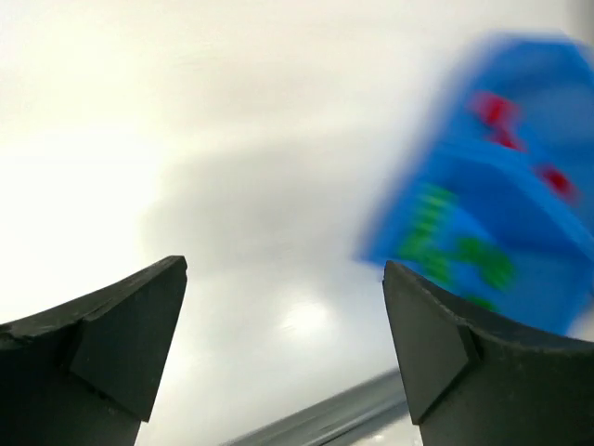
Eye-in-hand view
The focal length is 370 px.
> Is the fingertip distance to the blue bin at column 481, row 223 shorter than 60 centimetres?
Yes.
